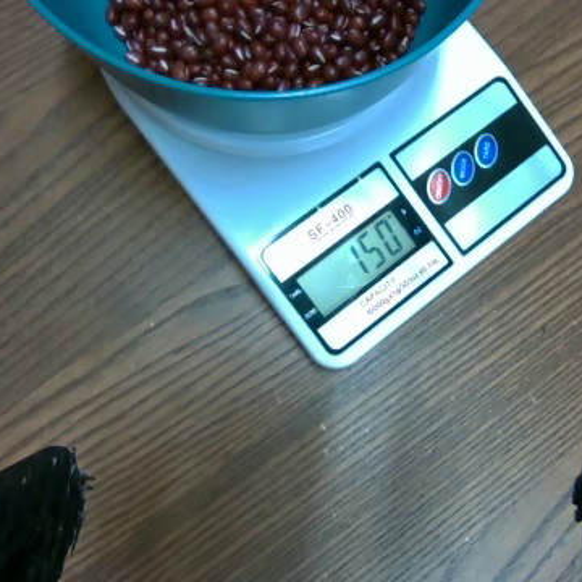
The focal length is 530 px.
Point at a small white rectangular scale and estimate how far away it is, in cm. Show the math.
Location: (359, 210)
Endpoints: (220, 234), (482, 37)
Apparent span = sqrt((482 - 220)**2 + (234 - 37)**2) = 328 px
Physical span ~ 15.2 cm
Depth = focal length * physical span / apparent span = 530 * 15.2 / 328 = 24.6 cm
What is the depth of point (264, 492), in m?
0.22
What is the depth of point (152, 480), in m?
0.22
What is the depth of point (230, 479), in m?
0.22
